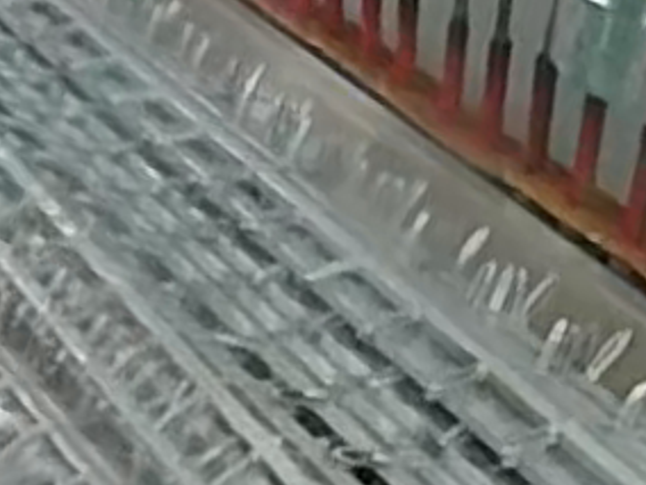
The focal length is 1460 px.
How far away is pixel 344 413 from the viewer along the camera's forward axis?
2.954ft

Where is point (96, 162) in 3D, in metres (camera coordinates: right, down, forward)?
(-0.174, -0.061, 1.137)

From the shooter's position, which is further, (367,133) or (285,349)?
(367,133)

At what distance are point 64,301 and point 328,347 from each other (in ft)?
0.75

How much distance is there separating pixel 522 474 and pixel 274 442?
16.3 cm

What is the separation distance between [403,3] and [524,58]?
13.2 cm

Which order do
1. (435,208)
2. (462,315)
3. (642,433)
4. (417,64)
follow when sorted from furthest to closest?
(417,64) > (435,208) > (462,315) > (642,433)

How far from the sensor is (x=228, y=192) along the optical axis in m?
1.06

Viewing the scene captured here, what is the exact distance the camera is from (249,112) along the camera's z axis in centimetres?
113.9

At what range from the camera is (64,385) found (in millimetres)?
1103

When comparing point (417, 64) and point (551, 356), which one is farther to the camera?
point (417, 64)

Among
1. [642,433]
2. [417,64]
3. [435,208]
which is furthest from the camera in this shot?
[417,64]

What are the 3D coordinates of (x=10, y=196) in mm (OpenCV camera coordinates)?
(-243, -35, 1146)

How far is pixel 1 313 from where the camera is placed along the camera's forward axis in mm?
1147

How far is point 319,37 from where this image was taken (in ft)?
4.20

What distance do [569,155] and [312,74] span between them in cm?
23.5

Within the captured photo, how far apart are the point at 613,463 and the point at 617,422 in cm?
3.8

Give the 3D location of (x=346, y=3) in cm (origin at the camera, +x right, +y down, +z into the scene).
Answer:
(2.1, -20.2, 125.4)

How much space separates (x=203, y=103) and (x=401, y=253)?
9.11 inches

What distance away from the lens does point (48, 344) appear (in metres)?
1.09

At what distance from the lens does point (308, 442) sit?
909 mm

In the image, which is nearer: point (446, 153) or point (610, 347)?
point (610, 347)

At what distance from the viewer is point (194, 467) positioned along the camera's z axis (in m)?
0.96
